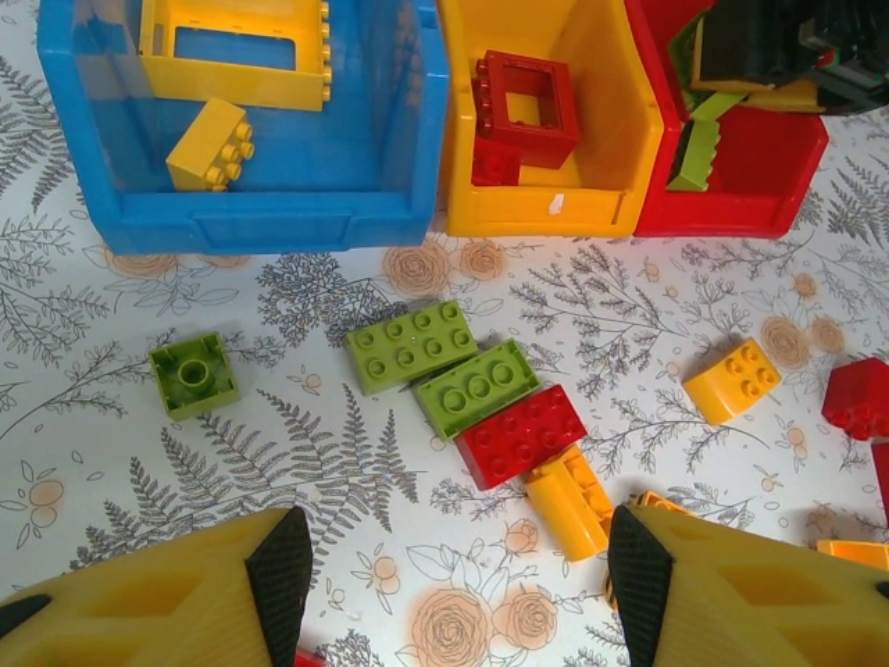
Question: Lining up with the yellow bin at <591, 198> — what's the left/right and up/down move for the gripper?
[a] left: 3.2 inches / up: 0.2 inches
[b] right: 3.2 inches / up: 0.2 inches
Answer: b

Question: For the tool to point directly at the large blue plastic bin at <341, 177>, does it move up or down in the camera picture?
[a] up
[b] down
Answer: a

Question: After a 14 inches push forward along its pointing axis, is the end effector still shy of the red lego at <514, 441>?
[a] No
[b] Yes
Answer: a

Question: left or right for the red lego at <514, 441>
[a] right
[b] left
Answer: a

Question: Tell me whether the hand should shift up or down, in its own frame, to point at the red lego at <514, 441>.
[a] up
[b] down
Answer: b

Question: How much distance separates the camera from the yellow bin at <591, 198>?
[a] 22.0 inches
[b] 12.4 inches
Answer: b

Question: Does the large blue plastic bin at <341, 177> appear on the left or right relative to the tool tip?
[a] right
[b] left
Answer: b

